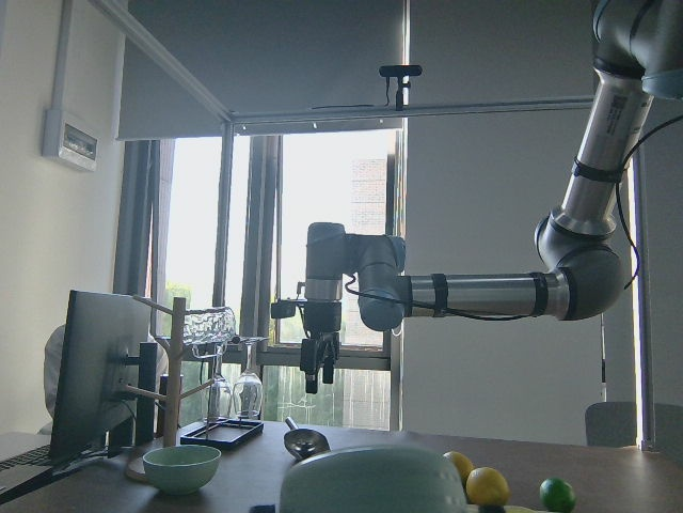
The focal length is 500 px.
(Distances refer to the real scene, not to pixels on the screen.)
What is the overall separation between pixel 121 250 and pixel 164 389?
1.911 m

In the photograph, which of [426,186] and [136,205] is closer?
[426,186]

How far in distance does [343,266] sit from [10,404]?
6.838ft

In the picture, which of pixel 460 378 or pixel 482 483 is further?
pixel 460 378

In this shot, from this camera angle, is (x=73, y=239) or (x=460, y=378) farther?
(x=73, y=239)

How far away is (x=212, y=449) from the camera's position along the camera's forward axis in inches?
36.61

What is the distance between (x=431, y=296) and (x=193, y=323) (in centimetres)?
50.1

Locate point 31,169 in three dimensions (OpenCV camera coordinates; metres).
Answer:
(-1.469, -0.426, 2.342)

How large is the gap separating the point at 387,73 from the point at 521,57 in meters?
1.393

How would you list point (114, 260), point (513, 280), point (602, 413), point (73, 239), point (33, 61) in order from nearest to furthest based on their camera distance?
1. point (513, 280)
2. point (602, 413)
3. point (33, 61)
4. point (73, 239)
5. point (114, 260)

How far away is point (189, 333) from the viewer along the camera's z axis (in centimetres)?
101.0

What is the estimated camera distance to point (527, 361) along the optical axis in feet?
7.852

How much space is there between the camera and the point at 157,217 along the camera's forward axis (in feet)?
10.081

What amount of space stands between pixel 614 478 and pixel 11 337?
2379 mm

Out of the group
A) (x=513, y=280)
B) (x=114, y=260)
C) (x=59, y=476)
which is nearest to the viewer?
(x=513, y=280)

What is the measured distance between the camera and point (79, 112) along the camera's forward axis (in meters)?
2.637

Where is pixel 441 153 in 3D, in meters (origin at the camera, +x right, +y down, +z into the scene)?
(0.509, -0.543, 2.546)

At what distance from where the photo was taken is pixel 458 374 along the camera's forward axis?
8.004ft

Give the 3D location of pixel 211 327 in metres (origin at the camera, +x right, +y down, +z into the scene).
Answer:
(-0.276, 0.144, 1.054)

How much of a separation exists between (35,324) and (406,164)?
198.0 cm

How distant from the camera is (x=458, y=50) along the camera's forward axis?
252.8cm

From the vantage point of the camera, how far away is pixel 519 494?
0.896 meters

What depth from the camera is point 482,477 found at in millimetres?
826
